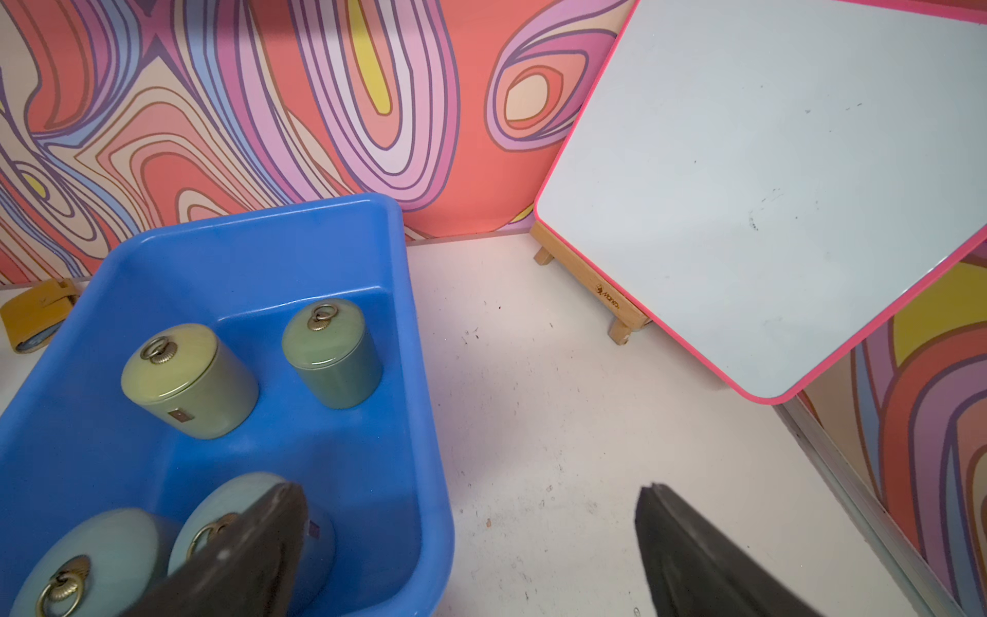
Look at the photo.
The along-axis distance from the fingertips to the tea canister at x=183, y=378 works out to 18.8 centimetres.
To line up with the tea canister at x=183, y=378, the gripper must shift left.
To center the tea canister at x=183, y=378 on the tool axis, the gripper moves 26.8 centimetres to the left and 10.5 centimetres down.
